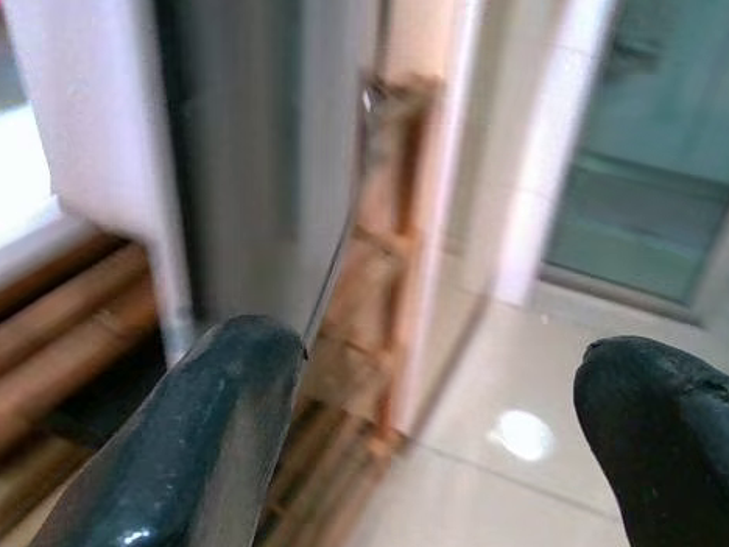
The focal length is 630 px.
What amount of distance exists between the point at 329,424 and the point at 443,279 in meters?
0.243

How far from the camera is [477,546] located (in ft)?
2.828

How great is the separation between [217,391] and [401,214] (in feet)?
2.135

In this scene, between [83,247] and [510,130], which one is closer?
[83,247]

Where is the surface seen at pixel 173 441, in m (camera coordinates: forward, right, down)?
(0.063, -0.019, 0.017)

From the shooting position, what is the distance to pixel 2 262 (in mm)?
293

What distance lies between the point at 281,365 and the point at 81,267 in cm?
26.0

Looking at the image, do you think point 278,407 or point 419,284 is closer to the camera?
point 278,407

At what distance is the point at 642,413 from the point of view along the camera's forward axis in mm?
80

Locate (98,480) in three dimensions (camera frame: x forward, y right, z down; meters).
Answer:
(0.060, -0.025, 0.020)

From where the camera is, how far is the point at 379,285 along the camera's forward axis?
0.733m

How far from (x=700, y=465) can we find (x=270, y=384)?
5.4cm

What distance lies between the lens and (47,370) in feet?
0.964

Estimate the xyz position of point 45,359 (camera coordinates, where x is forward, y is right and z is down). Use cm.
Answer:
(29.5, -14.7, 4.0)

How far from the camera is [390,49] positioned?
63.0 centimetres

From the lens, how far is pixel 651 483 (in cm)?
7.7

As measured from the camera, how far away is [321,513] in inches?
32.05

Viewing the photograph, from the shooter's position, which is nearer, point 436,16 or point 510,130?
point 436,16

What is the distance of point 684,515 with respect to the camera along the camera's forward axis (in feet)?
0.226

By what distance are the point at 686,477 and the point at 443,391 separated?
41.61 inches

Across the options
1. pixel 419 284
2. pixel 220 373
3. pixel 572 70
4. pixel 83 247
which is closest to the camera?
pixel 220 373

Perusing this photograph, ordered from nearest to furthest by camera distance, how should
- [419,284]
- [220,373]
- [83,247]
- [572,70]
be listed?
[220,373] → [83,247] → [419,284] → [572,70]

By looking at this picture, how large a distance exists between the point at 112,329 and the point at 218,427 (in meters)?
0.279
